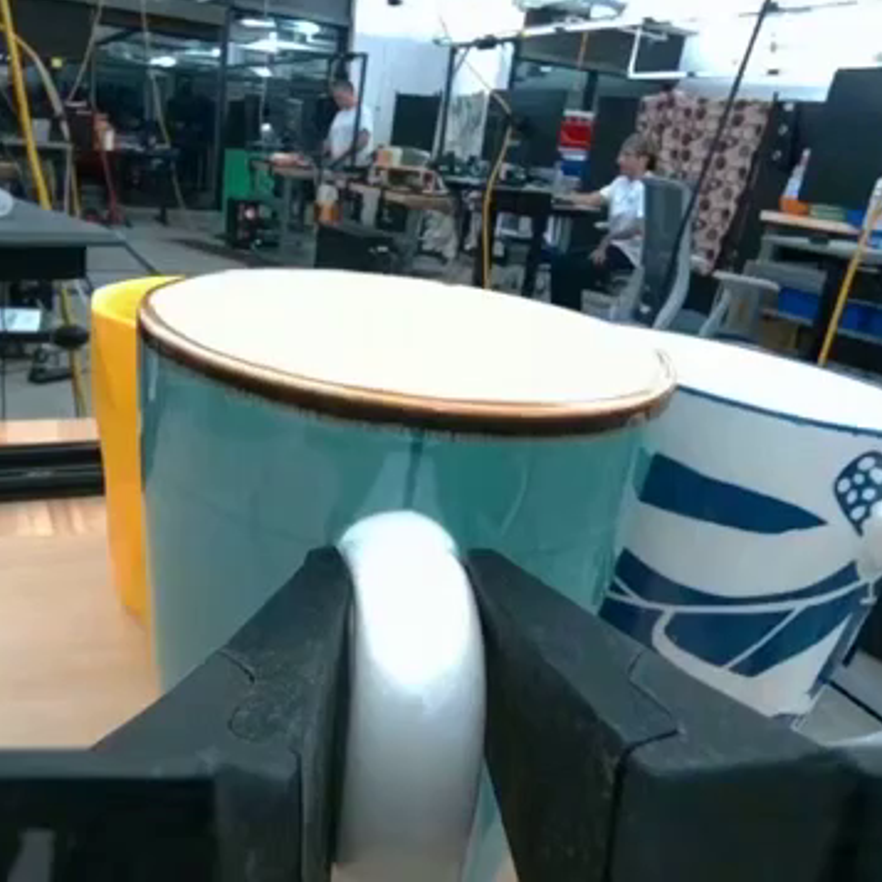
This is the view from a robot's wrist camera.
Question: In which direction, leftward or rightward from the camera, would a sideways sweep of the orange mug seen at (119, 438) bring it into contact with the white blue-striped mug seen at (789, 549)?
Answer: rightward

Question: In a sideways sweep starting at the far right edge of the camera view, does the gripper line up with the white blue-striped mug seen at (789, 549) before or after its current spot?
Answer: before

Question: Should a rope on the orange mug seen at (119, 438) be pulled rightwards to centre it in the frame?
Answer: yes

